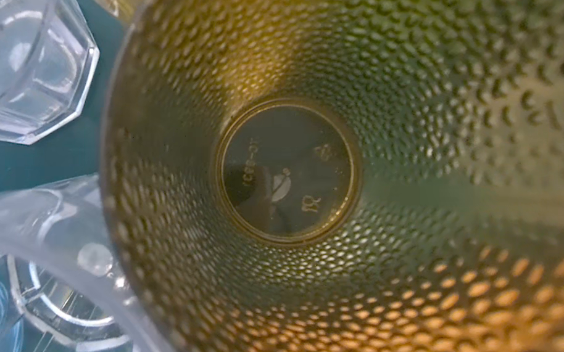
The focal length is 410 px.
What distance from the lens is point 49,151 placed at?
15.6 centimetres

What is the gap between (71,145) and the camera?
0.157 m

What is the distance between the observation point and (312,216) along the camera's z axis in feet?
0.516

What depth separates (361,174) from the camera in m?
0.152

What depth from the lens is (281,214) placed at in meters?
0.157

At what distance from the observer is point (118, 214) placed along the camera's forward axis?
58 mm

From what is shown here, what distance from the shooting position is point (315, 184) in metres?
0.158
